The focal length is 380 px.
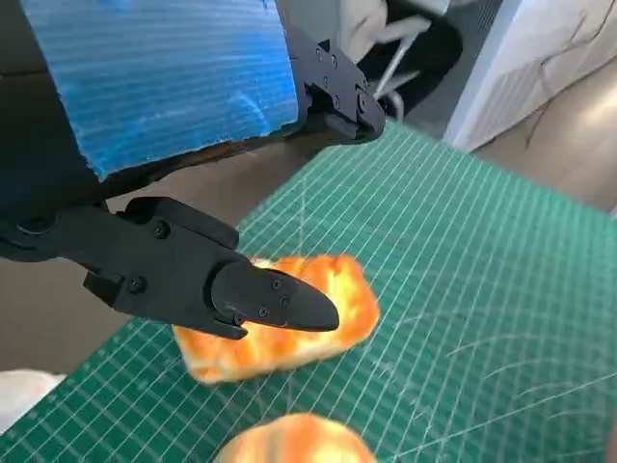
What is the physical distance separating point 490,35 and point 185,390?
3.026ft

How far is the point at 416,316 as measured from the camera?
0.841 ft

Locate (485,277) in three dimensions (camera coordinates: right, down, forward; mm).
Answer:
(137, 33, 290)

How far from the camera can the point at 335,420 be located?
204mm

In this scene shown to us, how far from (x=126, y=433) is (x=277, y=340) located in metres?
0.091

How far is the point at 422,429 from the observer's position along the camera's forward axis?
207 millimetres

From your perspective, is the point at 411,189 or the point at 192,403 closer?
the point at 192,403

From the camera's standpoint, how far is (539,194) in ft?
1.228

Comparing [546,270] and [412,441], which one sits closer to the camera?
[412,441]

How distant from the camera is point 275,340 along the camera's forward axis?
0.567 ft

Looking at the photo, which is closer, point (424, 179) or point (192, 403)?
point (192, 403)

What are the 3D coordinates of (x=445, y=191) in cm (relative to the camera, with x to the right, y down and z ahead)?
(13.1, -4.0, 35.6)

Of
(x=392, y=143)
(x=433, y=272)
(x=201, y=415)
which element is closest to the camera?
(x=201, y=415)

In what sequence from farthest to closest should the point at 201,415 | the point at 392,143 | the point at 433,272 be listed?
the point at 392,143, the point at 433,272, the point at 201,415

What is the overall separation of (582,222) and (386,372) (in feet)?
0.871

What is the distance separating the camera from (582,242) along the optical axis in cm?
33.4

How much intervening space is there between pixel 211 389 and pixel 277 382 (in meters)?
0.036

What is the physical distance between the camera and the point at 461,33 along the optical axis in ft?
2.780

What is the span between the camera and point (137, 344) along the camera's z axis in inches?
8.46

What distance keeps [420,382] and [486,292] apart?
0.315 ft

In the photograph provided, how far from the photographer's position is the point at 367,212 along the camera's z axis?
0.320 metres

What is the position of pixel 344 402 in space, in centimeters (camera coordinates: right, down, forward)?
(2.1, 9.5, 21.1)

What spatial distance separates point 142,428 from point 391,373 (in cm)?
14.0
